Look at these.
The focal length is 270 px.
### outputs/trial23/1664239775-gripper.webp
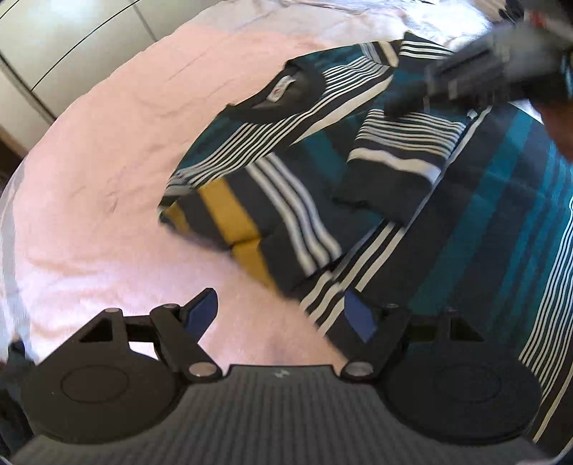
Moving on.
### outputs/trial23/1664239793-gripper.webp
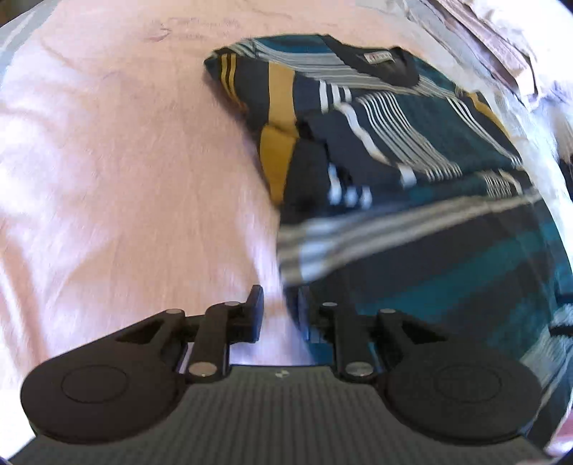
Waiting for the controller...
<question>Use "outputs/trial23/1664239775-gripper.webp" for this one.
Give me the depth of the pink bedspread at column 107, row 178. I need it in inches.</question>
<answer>16</answer>
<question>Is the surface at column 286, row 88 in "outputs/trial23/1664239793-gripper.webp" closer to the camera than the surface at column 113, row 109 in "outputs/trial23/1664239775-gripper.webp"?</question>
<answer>yep</answer>
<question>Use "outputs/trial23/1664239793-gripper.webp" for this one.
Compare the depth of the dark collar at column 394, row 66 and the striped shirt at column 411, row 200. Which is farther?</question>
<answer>dark collar</answer>
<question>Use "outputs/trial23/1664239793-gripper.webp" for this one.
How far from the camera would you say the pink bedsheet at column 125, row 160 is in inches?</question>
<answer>7</answer>
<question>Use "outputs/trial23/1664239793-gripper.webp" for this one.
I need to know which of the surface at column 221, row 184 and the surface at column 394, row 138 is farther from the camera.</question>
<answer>surface at column 394, row 138</answer>
